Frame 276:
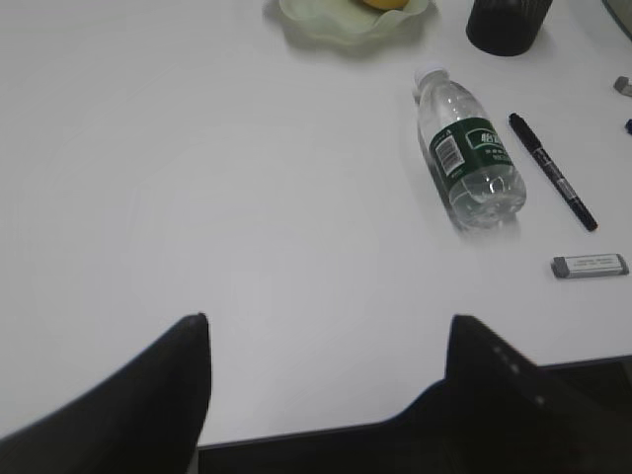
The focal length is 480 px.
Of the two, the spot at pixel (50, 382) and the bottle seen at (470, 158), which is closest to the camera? The spot at pixel (50, 382)
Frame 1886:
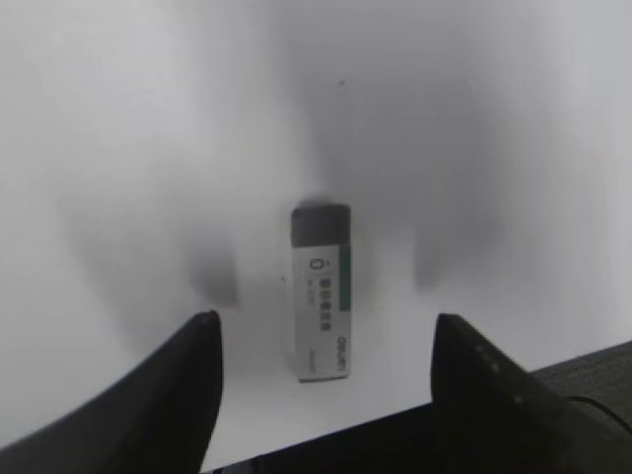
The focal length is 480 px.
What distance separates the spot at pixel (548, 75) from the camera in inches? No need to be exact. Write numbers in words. Five inches
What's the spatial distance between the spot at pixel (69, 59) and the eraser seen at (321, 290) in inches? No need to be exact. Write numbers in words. Three inches
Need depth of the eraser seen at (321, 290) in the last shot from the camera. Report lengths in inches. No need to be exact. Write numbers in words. Five inches
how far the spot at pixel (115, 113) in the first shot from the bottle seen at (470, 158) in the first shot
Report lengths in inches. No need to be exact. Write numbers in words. Fourteen inches
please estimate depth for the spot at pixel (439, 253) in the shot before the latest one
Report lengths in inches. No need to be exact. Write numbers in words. Sixteen inches
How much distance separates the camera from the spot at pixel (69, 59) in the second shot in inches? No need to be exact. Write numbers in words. Four inches
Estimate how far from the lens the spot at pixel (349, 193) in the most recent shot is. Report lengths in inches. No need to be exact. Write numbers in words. Five inches
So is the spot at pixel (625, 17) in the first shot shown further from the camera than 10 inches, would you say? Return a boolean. True
